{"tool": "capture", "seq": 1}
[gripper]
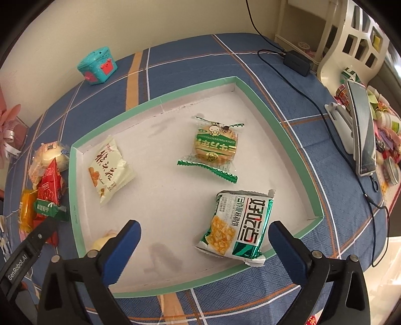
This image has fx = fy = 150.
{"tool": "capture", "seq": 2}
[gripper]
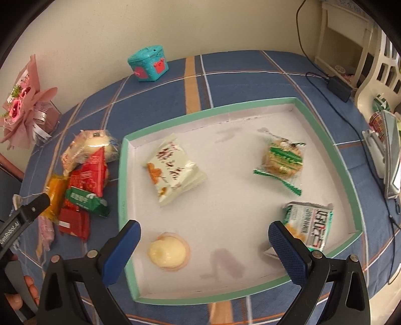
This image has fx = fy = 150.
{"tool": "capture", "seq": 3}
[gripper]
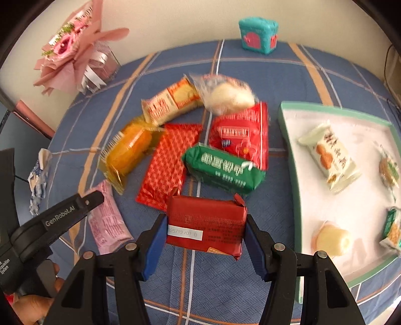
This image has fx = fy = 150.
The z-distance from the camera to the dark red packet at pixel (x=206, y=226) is 0.11 m.
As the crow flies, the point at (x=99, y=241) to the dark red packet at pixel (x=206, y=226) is 0.15 m.
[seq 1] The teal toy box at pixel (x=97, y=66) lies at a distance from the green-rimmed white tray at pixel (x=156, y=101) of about 0.24 m.
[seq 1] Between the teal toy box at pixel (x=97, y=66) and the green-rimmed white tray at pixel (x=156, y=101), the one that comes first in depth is the green-rimmed white tray.
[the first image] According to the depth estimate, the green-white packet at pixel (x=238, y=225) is 0.13 m from the camera.
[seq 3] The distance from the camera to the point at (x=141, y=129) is 0.19 m.
